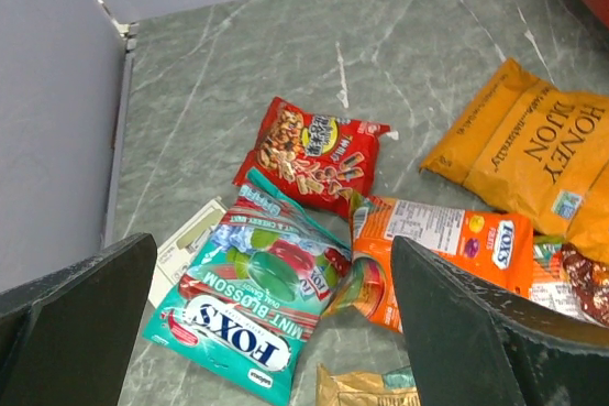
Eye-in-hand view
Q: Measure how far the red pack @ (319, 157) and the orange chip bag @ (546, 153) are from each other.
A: ~8.3 inches
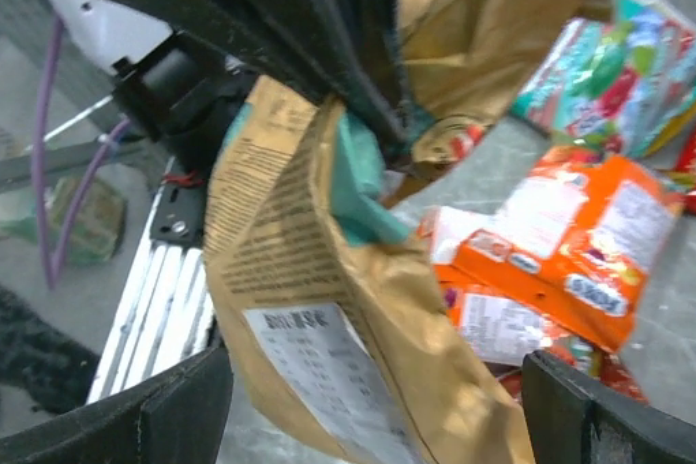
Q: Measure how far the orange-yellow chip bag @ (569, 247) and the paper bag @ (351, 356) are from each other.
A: ~11.0 inches
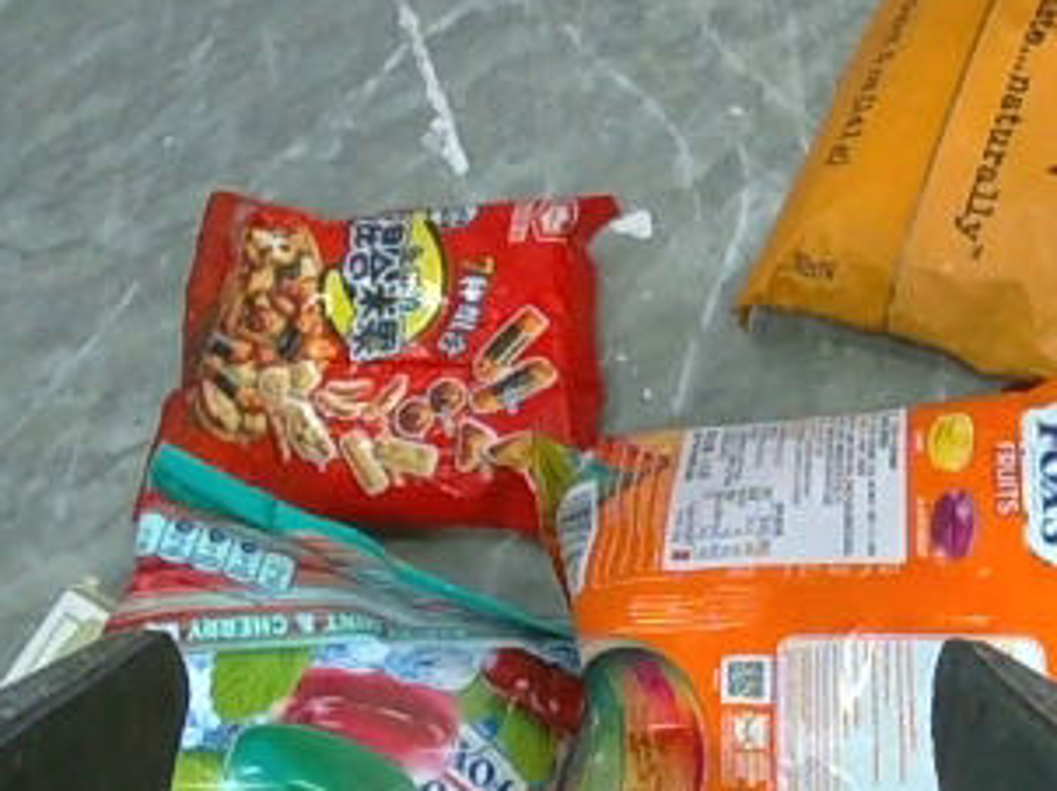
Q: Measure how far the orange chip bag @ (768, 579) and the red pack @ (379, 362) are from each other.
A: ~5.6 inches
